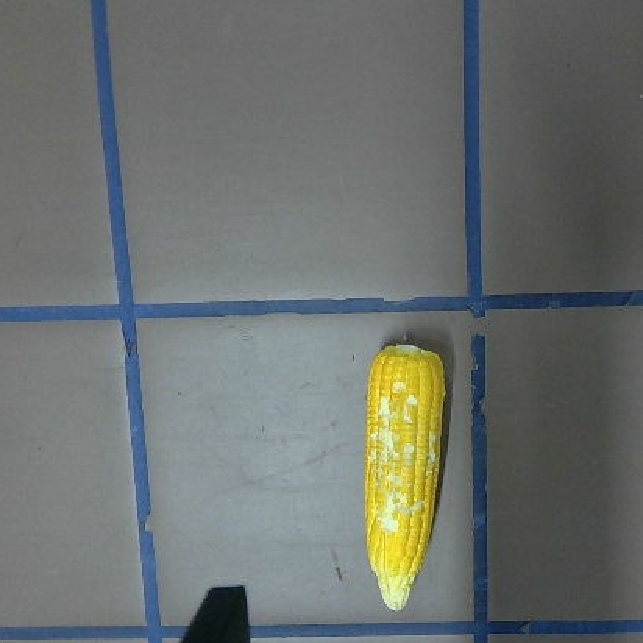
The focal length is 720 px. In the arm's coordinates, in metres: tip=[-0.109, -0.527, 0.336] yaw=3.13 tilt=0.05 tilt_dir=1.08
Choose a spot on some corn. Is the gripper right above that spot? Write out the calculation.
Corn: at (408, 373)
Where the gripper would land: (437, 359)
Offset right in the image ≈ -0.019 m
Offset up in the image ≈ -0.006 m
Image right, in the arm's axes = (cos(yaw), sin(yaw)) = (cos(3.13), sin(3.13)) = (-1.000, 0.012)
Image up, in the arm's axes = (-sin(yaw), cos(yaw)) = (-0.012, -1.000)
Move = offset right × image right + offset up × image up = -0.019 × (-1.000, 0.012) + (-0.006) × (-0.012, -1.000) = (0.019, 0.006) m
Goal = tip + move = (-0.109, -0.527) + (0.019, 0.006) = (-0.090, -0.521) m
Length of the move = √(0.019² + 0.006²) = 0.01992 m
Lined up (within 0.02 m)? 0.01992 < 0.02, so yes
